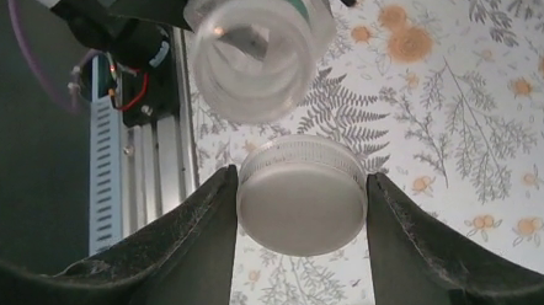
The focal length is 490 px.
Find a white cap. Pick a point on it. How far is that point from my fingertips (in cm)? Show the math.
Where the fingertips would meet: at (303, 182), depth ≈ 14.9 cm
White cap: at (302, 183), depth ≈ 13.3 cm
Ahead = object depth - fingertip depth = 13.3 - 14.9 = -1.6 cm
Right of the fingertips ≈ 0.0 cm
Down from the fingertips ≈ -0.2 cm
Distance = √(ahead² + right² + down²) = √((-1.6)² + 0.0² + (-0.2)²) = 1.6 cm
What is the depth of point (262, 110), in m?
0.151
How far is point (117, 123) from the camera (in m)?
0.582
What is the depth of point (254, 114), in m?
0.152
